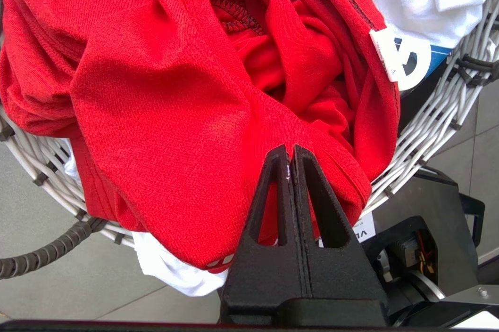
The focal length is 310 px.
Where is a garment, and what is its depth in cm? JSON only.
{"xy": [158, 112], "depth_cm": 12.4}
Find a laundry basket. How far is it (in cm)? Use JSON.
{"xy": [436, 126], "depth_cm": 28.2}
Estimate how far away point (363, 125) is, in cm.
17.4
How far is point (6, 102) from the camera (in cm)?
17.0
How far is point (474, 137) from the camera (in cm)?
80.3
